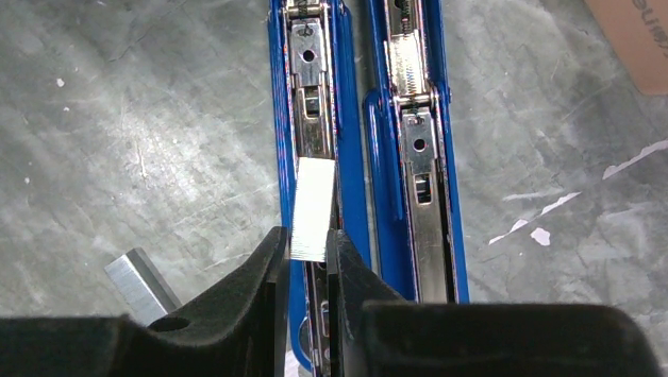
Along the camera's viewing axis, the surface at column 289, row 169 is 16.3 centimeters out.
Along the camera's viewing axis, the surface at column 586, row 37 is 17.9 centimeters out.
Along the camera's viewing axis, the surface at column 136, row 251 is 19.7 centimeters out.
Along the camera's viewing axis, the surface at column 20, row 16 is 18.3 centimeters out.
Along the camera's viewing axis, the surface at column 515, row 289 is 19.6 centimeters out.
